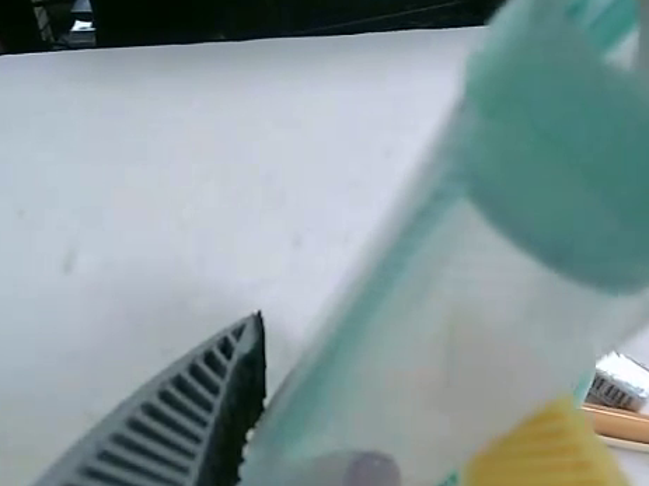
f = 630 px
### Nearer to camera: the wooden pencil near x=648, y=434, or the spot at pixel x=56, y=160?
the wooden pencil near x=648, y=434

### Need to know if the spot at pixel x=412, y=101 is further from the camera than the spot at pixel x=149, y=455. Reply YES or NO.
YES

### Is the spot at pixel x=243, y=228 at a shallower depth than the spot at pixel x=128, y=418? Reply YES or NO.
NO

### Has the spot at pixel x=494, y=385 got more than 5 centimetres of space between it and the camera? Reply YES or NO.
YES

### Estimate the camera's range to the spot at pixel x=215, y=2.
58.0 centimetres

